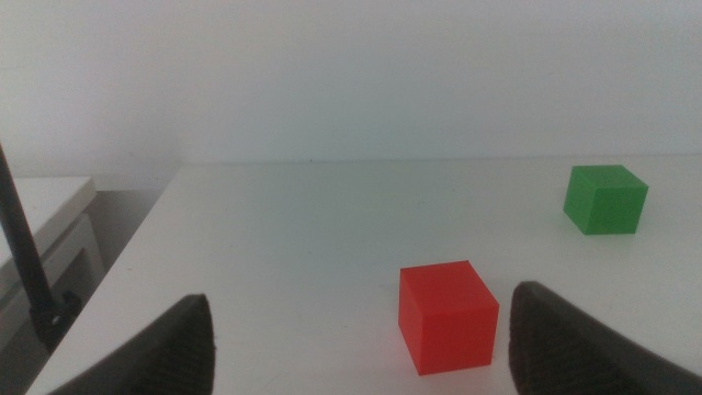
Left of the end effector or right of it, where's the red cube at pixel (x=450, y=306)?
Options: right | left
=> right
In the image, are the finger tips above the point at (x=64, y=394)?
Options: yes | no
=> yes
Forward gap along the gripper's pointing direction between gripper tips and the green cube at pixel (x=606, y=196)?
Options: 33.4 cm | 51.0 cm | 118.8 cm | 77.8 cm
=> 33.4 cm
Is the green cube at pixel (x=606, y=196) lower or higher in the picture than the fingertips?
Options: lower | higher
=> higher
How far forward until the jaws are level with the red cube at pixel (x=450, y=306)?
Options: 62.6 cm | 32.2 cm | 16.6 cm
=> 16.6 cm
